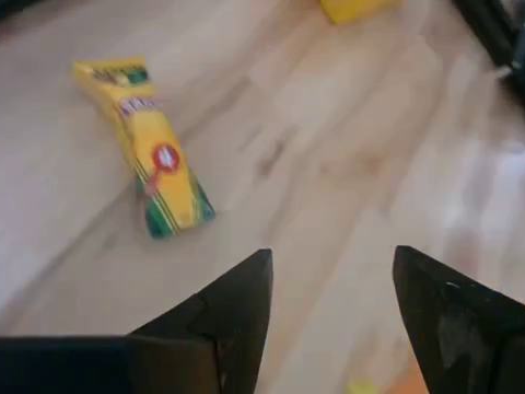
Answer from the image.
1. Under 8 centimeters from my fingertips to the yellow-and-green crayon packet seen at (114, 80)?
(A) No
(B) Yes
A
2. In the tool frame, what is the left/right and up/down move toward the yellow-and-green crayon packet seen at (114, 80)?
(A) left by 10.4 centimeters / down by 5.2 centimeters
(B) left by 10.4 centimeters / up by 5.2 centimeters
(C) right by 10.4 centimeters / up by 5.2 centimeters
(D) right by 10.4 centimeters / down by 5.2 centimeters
B
